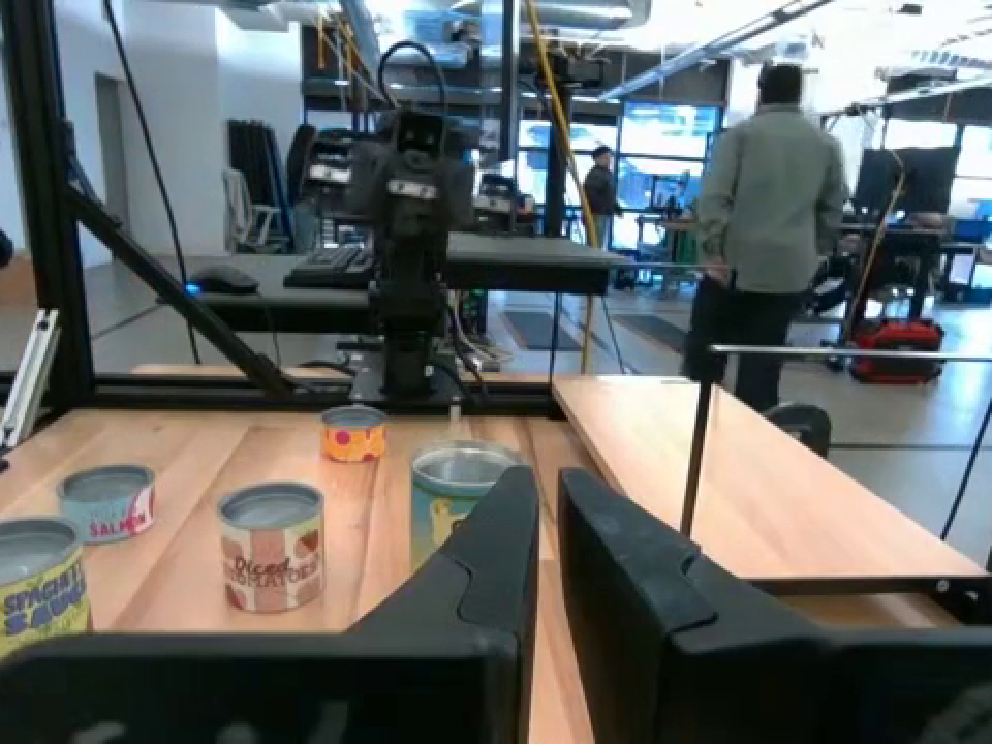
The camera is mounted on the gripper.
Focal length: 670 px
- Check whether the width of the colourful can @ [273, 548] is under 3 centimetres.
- no
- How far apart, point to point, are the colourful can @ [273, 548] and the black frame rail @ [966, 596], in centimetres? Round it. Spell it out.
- forty-two centimetres
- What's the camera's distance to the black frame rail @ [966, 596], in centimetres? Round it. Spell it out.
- forty centimetres
